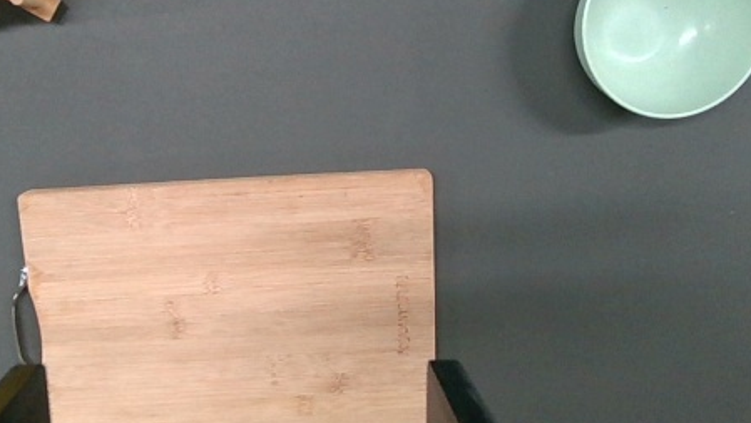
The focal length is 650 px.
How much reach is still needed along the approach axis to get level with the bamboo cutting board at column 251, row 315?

Around 14.3 in to go.

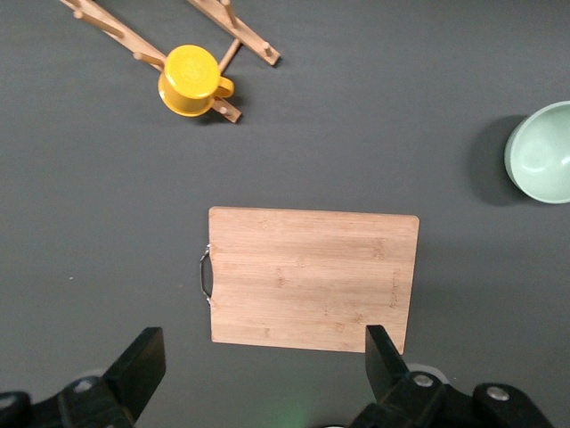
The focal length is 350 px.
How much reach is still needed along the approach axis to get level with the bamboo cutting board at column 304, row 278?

Around 15.7 in to go.

